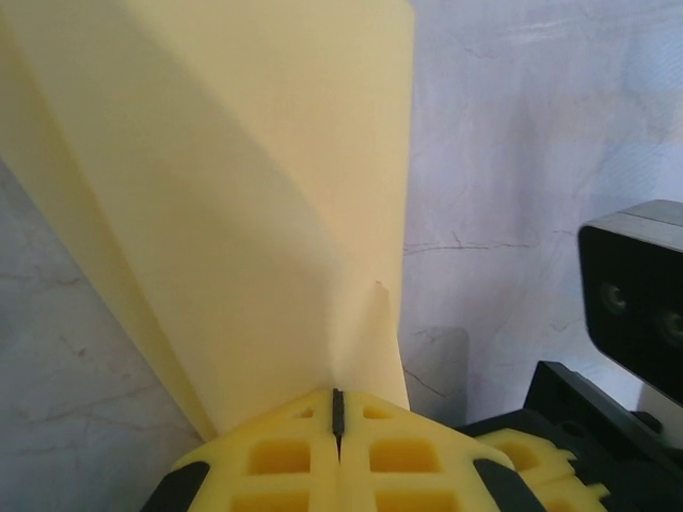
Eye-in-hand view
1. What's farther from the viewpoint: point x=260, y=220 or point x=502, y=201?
point x=502, y=201
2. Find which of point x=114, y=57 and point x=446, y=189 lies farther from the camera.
point x=446, y=189
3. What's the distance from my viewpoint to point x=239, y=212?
approximately 0.073 m
